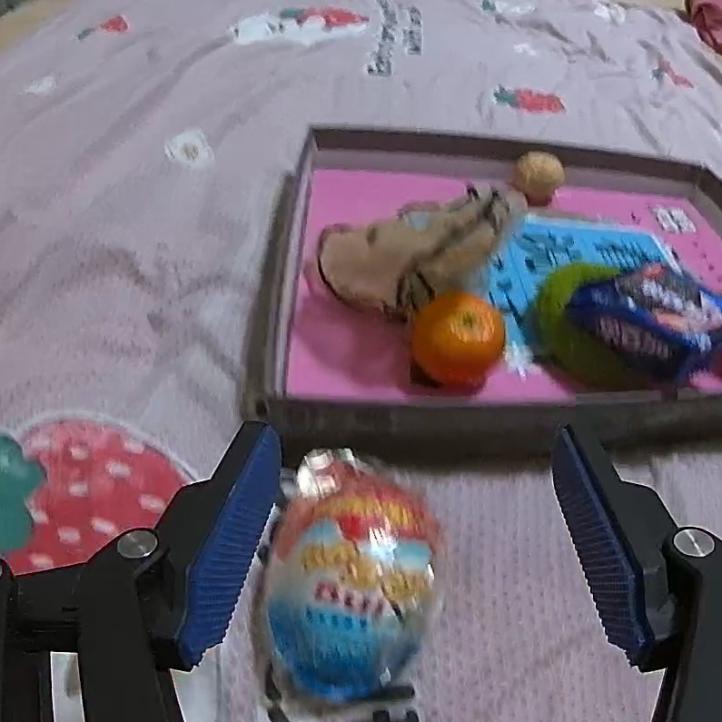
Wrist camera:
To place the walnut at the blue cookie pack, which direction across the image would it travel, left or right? right
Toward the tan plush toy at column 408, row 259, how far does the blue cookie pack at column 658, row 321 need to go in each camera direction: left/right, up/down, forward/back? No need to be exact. left 102 mm / up 25 mm / forward 1 mm
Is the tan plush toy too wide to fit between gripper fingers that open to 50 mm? nope
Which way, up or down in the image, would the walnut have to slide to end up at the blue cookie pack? down
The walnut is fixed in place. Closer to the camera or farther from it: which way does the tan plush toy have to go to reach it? farther
